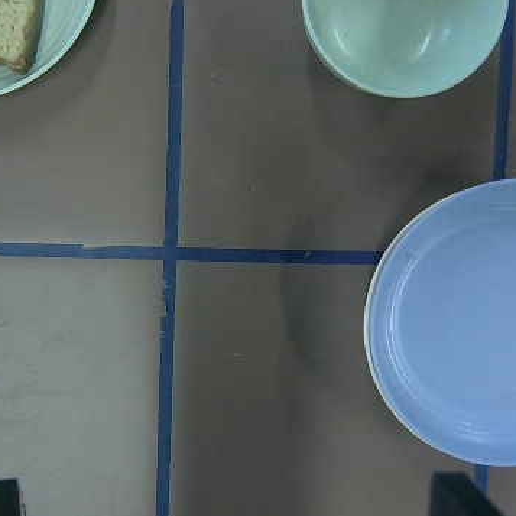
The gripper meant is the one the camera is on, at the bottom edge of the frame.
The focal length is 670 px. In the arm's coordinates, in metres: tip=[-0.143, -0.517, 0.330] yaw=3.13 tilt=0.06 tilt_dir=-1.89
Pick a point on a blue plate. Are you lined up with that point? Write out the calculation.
Blue plate: at (497, 317)
Spot straight below the gripper: (177, 309)
Gap right in the image ≈ 0.237 m
Gap up in the image ≈ -0.008 m
Image right, in the arm's axes = (cos(yaw), sin(yaw)) = (cos(3.13), sin(3.13)) = (-1.000, 0.012)
Image up, in the arm's axes = (-sin(yaw), cos(yaw)) = (-0.012, -1.000)
Move = gap right × image right + gap up × image up = 0.237 × (-1.000, 0.012) + (-0.008) × (-0.012, -1.000) = (-0.237, 0.011) m
Target = tip + move = (-0.143, -0.517) + (-0.237, 0.011) = (-0.380, -0.506) m
Length of the move = √((-0.237)² + 0.011²) = 0.237 m
Lined up (within 0.02 m)? 0.237 ≥ 0.02, so no
